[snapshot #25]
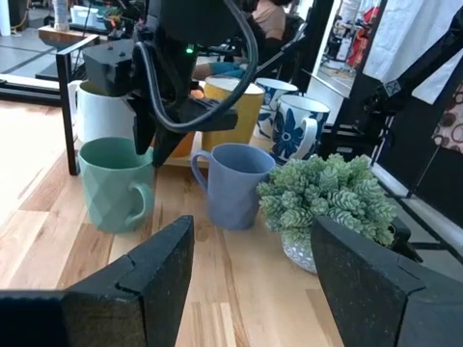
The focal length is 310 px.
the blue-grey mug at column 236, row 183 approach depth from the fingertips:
273 mm
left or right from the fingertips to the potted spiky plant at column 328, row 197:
right
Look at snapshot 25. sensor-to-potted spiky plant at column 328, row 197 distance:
336 mm
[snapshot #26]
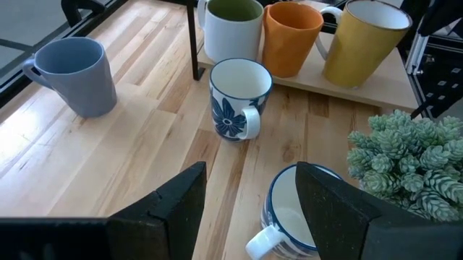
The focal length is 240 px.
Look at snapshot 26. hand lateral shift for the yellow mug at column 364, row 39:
right by 175 mm
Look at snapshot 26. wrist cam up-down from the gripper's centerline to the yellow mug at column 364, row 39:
up by 66 mm
